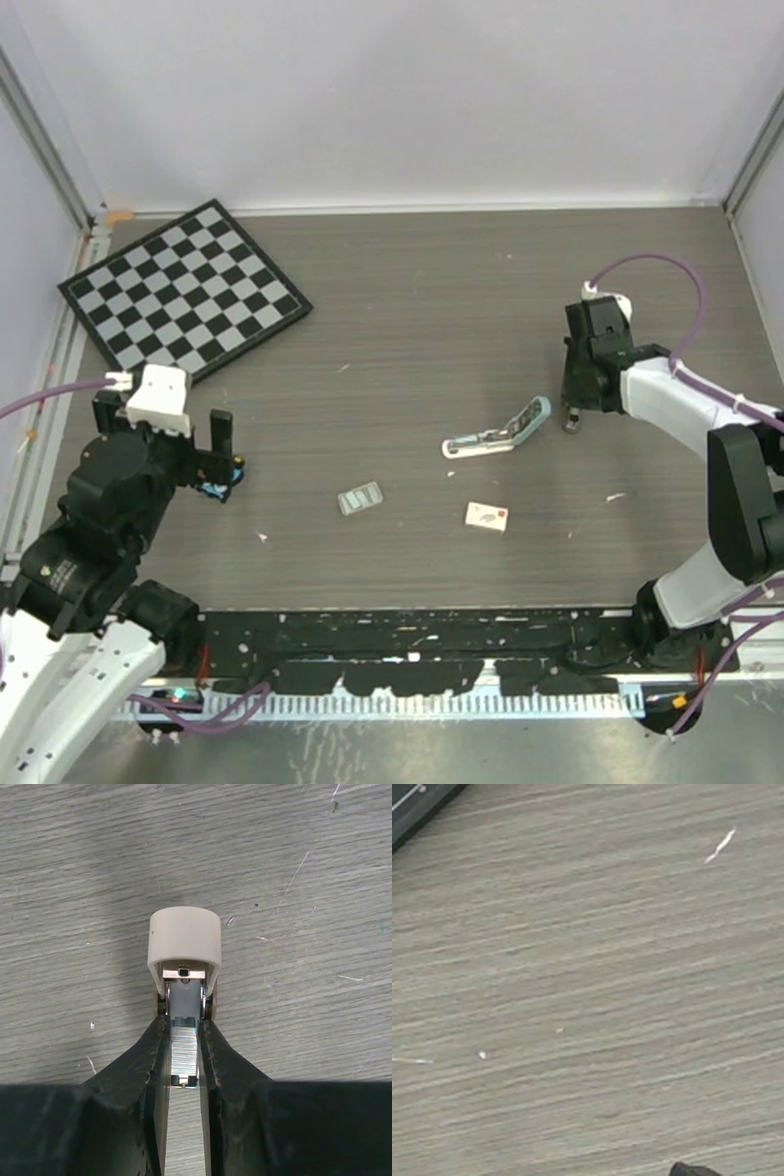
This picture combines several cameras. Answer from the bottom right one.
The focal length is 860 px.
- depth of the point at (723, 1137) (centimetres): 37.4
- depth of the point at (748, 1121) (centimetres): 37.8
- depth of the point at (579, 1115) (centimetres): 37.4
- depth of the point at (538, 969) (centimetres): 40.6
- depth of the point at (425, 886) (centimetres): 42.4
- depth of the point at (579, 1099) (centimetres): 37.7
